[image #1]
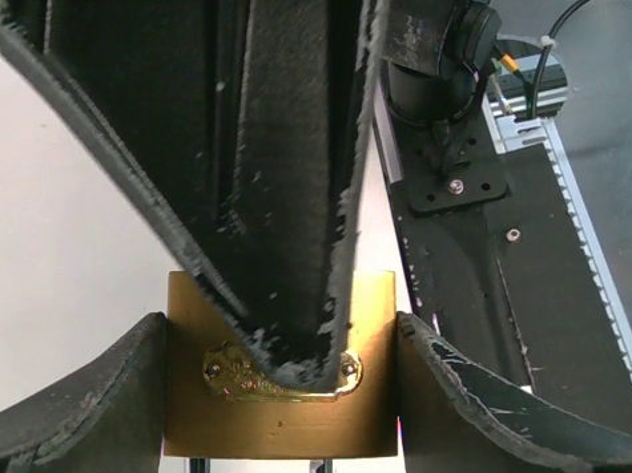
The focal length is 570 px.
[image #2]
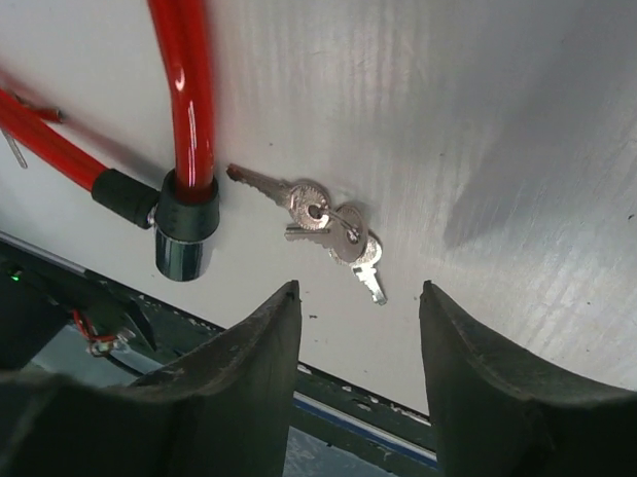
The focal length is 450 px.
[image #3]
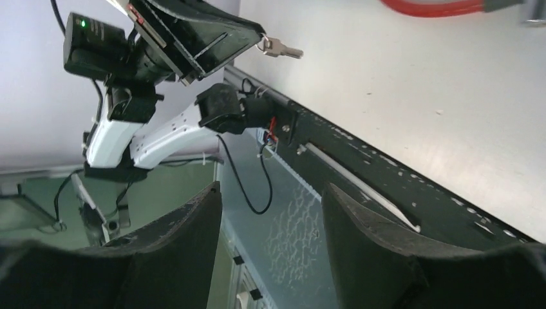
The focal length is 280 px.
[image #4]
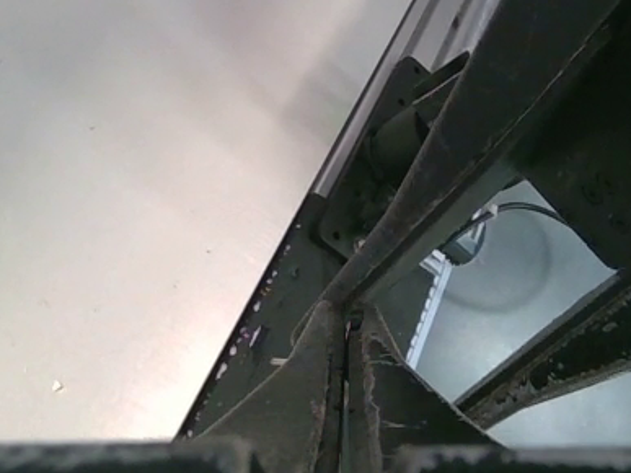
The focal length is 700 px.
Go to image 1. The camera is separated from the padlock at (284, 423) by 13.0 cm.
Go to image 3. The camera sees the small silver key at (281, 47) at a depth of 27.2 cm.
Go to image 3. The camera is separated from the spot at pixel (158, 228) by 8.5 cm.
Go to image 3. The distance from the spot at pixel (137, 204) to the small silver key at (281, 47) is 78.7 cm.
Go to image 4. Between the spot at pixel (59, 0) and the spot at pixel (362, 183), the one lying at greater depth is the spot at pixel (362, 183).
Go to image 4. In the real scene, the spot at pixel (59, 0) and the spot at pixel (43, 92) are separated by 6.5 cm, point to point.
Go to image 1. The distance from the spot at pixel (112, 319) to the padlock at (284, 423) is 34.9 cm.
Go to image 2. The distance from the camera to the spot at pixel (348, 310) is 20.8 cm.
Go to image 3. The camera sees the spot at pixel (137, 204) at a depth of 86.9 cm.
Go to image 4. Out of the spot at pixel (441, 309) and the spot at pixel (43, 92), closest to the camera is the spot at pixel (43, 92).
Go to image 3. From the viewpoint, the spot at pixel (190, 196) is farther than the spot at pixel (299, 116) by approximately 44.8 cm.
